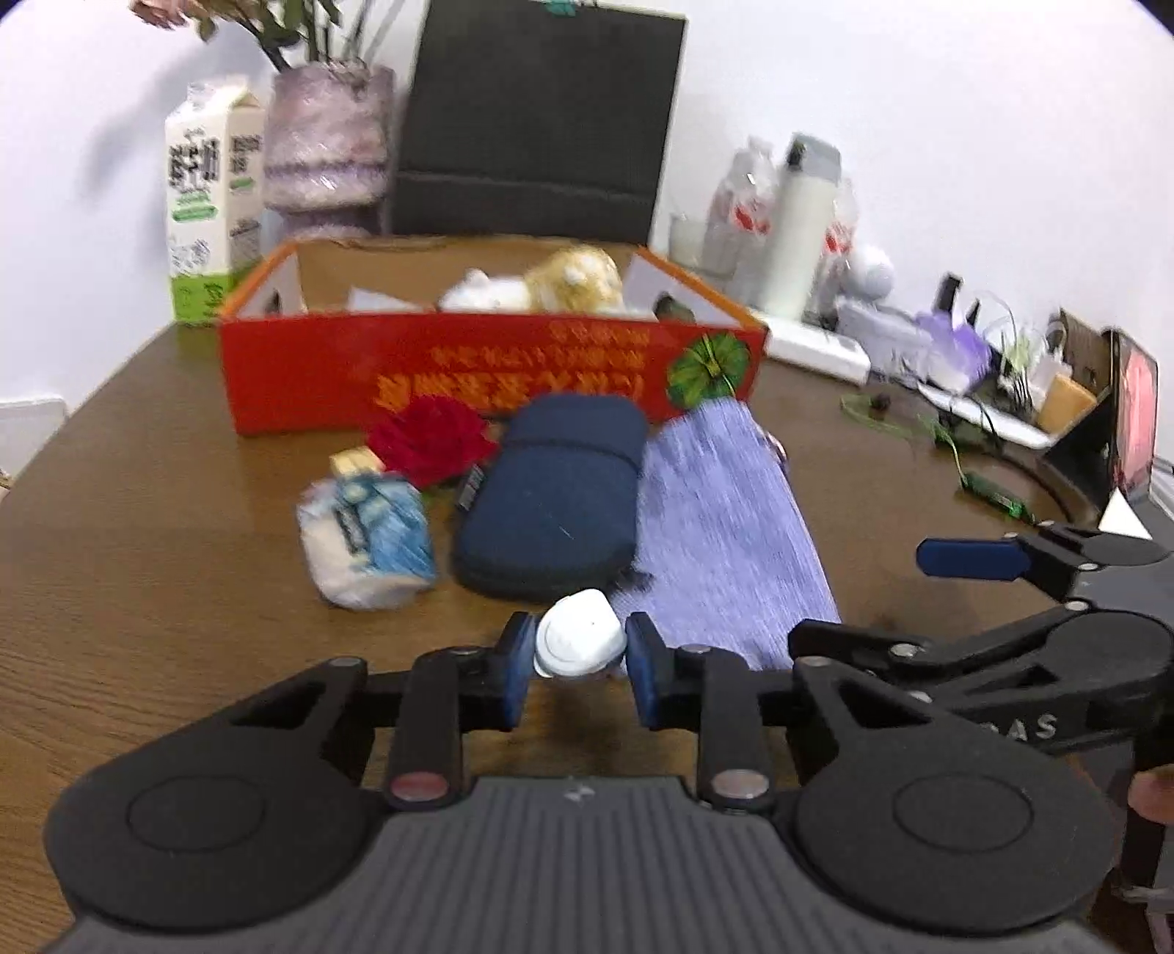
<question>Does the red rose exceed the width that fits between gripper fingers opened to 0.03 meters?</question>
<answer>Yes.</answer>
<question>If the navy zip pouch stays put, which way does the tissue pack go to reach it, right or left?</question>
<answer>Right.</answer>
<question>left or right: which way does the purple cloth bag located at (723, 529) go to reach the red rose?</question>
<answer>Left.</answer>
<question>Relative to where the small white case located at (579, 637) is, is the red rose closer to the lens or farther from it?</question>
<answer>Farther.</answer>
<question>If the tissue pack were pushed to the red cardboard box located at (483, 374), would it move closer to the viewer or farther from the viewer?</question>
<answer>Farther.</answer>
